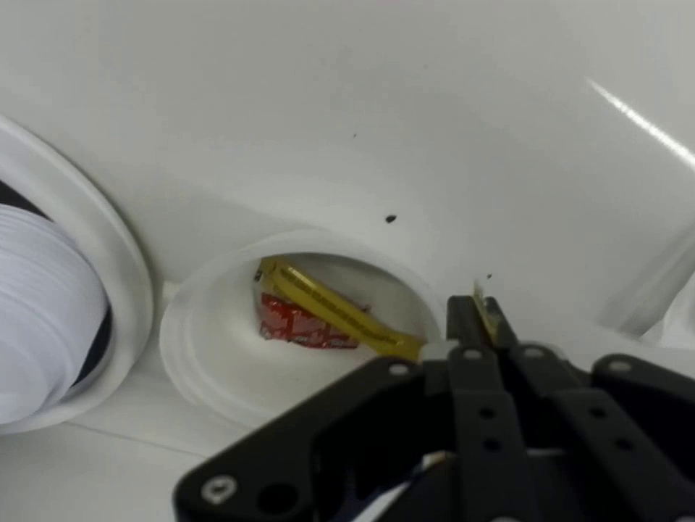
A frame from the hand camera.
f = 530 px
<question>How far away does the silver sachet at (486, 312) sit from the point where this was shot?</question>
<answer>15.1 centimeters</answer>
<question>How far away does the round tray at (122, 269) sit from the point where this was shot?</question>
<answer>28.4 centimeters</answer>
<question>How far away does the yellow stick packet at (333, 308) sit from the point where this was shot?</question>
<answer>30.3 centimeters</answer>
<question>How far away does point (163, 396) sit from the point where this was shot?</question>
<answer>38.3 centimeters</answer>
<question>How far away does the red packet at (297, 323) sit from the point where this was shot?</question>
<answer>32.7 centimeters</answer>
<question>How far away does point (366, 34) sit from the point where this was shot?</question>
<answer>24.1 centimeters</answer>
